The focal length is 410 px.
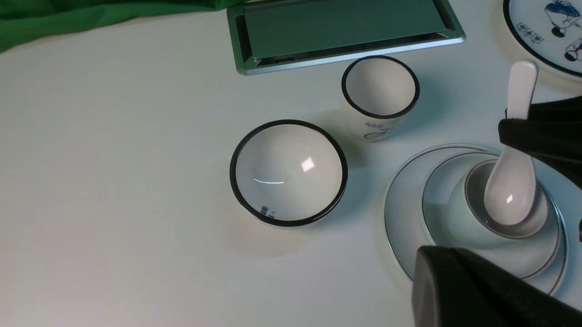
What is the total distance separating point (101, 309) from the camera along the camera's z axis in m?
0.39

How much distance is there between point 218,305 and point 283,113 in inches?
8.93

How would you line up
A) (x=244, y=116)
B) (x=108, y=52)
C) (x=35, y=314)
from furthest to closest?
(x=108, y=52) → (x=244, y=116) → (x=35, y=314)

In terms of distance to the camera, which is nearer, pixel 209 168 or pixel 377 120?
pixel 377 120

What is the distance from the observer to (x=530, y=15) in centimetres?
55.1

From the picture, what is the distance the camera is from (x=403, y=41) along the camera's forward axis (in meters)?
0.54

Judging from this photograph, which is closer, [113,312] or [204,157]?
[113,312]

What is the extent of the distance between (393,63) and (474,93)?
142mm

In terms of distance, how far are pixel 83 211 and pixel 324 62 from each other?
0.33 m

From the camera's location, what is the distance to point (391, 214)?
418mm

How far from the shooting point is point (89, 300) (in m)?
0.39

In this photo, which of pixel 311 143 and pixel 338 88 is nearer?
pixel 311 143

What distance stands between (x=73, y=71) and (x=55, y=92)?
0.04m

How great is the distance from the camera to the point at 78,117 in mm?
486

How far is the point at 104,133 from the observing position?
1.561ft

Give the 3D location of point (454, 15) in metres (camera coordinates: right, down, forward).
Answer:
(0.220, -0.209, 0.560)

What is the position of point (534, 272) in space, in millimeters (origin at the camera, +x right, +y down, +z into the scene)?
(230, 99, 393)

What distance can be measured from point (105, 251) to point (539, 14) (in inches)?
24.03

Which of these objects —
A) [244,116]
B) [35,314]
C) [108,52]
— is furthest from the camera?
[108,52]

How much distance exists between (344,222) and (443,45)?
28.0 centimetres

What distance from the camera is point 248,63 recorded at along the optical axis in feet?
1.71

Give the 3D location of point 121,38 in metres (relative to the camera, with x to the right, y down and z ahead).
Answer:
(-0.224, -0.170, 0.541)

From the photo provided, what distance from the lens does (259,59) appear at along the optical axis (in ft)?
1.72
